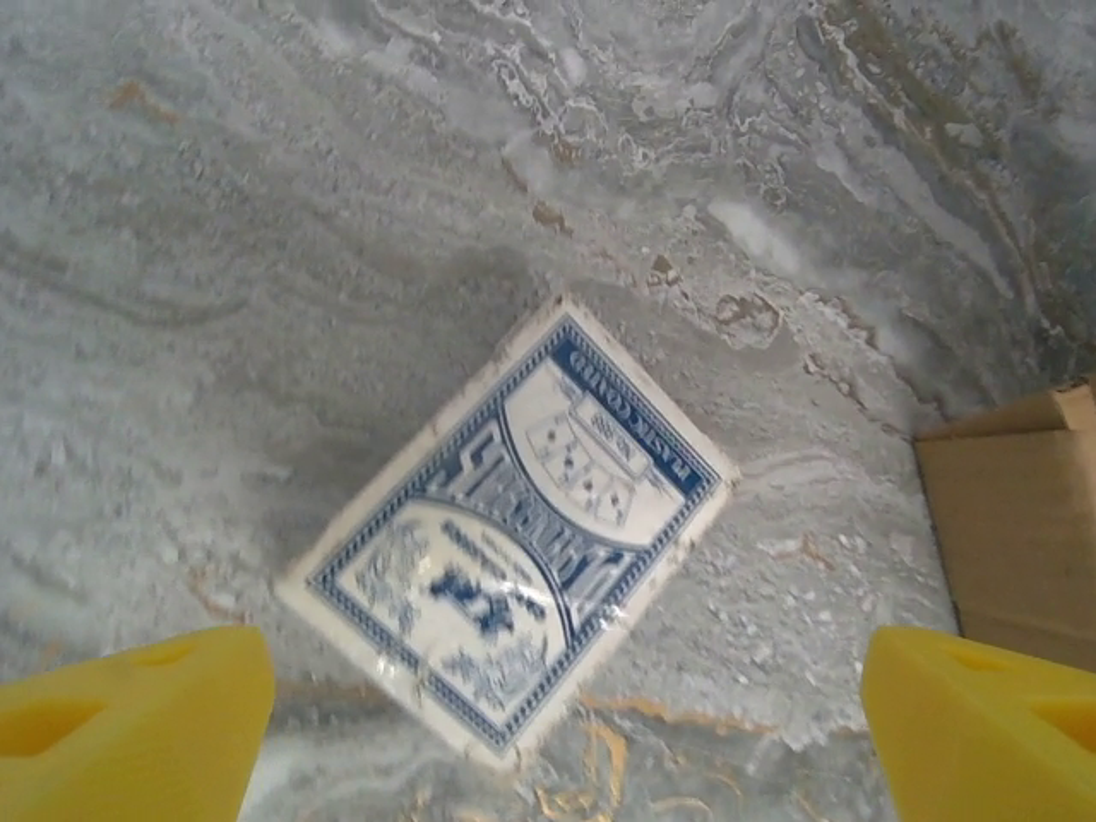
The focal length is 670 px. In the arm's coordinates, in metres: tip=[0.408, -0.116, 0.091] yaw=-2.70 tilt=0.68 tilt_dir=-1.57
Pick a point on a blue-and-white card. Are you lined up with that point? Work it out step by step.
Blue-and-white card: at (506, 548)
Where the gripper would land if lowered straight down: (485, 614)
Gap right in the picture ≈ 0.004 m
Gap up in the picture ≈ 0.014 m
Picture right, in the arm's axes = (cos(yaw), sin(yaw)) = (cos(-2.70), sin(-2.70)) = (-0.904, -0.427)
Picture up, in the arm's axes = (-sin(yaw), cos(yaw)) = (0.427, -0.904)
Move = gap right · picture right + gap up · picture up = 0.004 · (-0.904, -0.427) + 0.014 · (0.427, -0.904) = (0.002, -0.014) m
New position = tip + move = (0.408, -0.116) + (0.002, -0.014) = (0.410, -0.130) m
Length of the move = √(0.002² + (-0.014)²) = 0.014 m
Lined up (within 0.02 m)? 0.014 < 0.02, so yes
